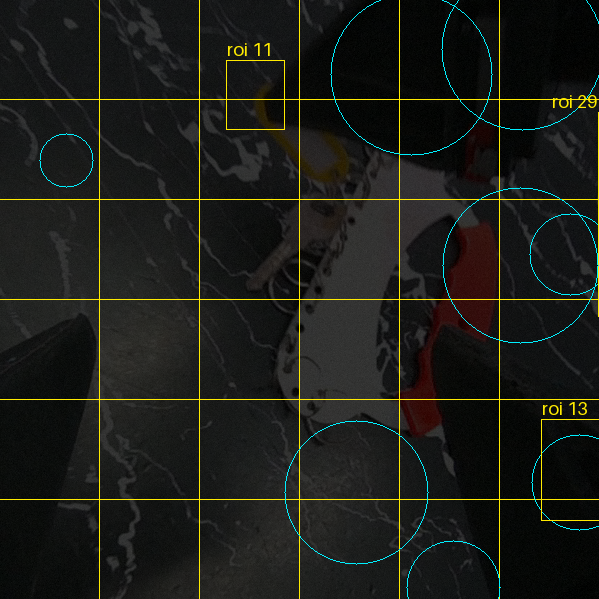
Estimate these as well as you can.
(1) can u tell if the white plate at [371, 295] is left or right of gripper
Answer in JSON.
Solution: {"value": "right"}
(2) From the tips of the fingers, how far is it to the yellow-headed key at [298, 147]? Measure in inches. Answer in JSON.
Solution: {"value_in": 4}
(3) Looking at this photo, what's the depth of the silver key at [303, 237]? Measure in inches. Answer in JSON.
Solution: {"value_in": 10}
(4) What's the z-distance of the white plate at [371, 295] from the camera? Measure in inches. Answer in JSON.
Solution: {"value_in": 10}
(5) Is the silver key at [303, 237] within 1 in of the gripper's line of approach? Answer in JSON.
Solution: {"value": false}
